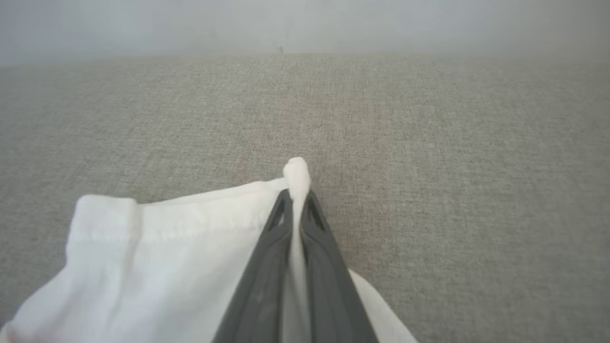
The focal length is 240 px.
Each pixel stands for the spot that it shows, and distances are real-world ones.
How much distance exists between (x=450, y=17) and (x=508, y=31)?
70 millimetres

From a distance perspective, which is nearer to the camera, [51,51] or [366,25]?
[366,25]

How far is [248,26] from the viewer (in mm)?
257

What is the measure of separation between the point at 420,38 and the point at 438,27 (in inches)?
0.78

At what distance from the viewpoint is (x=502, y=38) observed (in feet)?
0.810

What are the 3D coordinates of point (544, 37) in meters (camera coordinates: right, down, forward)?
(0.265, -0.145, 0.240)

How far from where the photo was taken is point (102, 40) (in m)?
0.273

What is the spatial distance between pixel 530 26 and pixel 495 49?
1.43 inches

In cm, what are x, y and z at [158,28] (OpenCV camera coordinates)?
(-16.6, -16.2, 26.1)

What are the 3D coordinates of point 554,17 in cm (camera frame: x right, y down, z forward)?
(25.9, -15.7, 22.2)

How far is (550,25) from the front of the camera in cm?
22.9

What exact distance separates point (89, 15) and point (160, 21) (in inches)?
3.25

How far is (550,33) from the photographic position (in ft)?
0.773

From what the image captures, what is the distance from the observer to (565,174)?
0.402 ft

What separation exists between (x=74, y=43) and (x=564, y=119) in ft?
1.625

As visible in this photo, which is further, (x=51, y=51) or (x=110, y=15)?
(x=51, y=51)

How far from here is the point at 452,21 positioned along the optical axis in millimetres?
238

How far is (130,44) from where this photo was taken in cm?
27.7

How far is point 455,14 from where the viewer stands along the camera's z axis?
23.2 cm

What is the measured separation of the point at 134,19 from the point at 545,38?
45.8 centimetres
